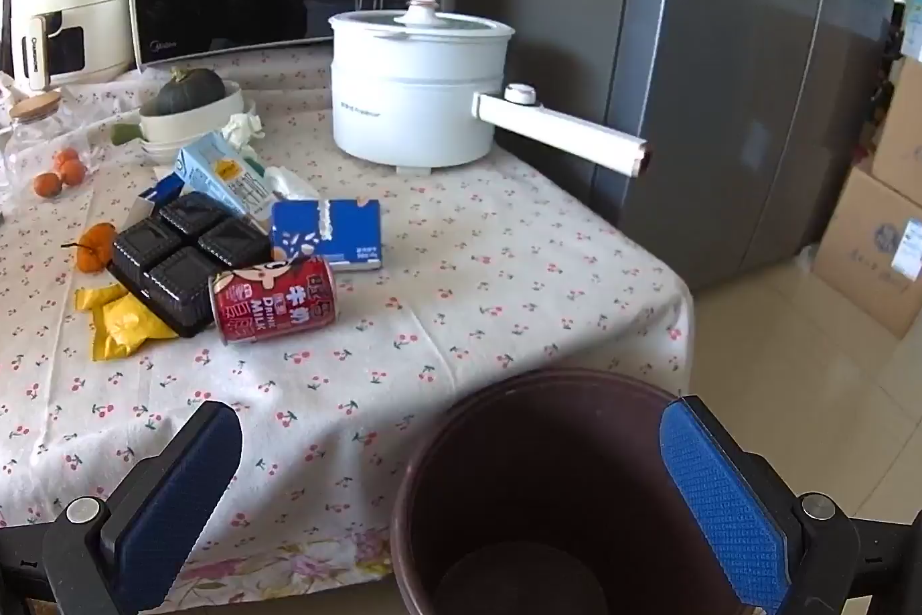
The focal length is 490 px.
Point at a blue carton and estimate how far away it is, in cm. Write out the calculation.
Location: (339, 232)
Edges: (270, 234), (379, 234)
Size in the image = 379 - 270 = 109 px
True size ≈ 9.3 cm
Depth = focal length * true size / size in the image = 490 * 9.3 / 109 = 41.8 cm
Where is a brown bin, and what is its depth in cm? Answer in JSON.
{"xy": [548, 543], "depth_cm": 48.4}
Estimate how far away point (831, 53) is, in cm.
73.6
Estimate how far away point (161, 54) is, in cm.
56.9
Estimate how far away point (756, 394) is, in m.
0.663
